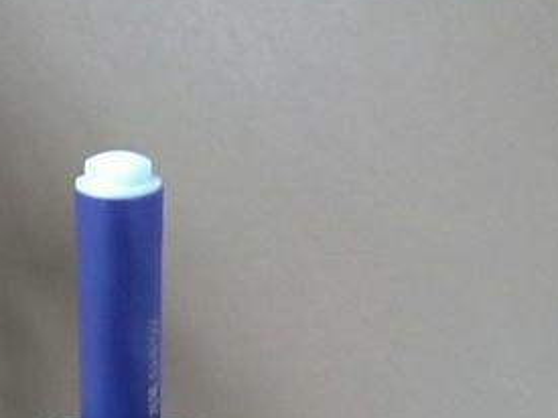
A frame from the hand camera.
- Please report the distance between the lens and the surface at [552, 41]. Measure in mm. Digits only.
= 325
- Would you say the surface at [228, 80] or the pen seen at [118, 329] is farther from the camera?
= surface at [228, 80]
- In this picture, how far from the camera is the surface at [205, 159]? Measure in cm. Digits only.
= 30.5
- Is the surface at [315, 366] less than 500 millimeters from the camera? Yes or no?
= Yes
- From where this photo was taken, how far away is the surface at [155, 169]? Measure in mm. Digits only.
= 302
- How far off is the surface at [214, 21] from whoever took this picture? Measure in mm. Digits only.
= 294
